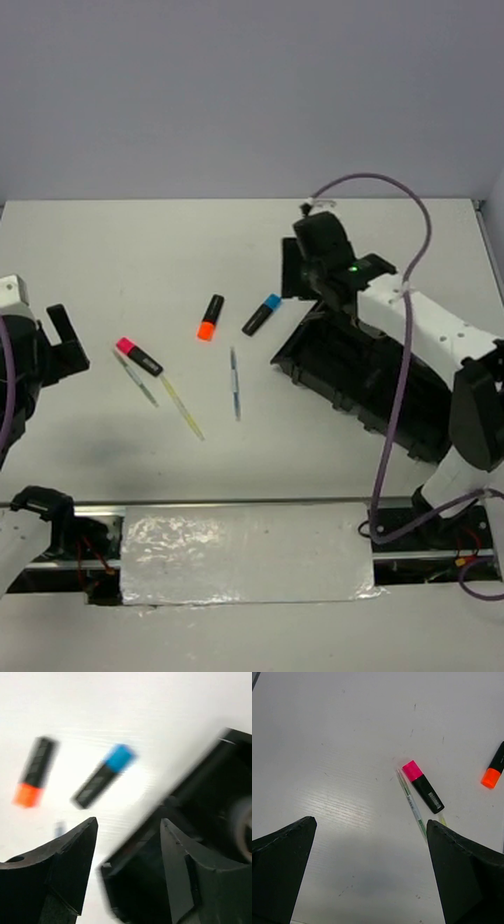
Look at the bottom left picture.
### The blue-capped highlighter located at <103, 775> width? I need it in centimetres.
The true width of the blue-capped highlighter located at <103, 775> is 2.5 centimeters.

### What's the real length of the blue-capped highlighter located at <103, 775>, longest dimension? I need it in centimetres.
Based on the photo, the length of the blue-capped highlighter located at <103, 775> is estimated at 10.7 centimeters.

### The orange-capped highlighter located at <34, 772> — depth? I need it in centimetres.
Relative to the camera, the orange-capped highlighter located at <34, 772> sits at a depth of 29.4 centimeters.

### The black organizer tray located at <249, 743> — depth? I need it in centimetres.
The black organizer tray located at <249, 743> lies at roughly 20.7 centimeters from the camera.

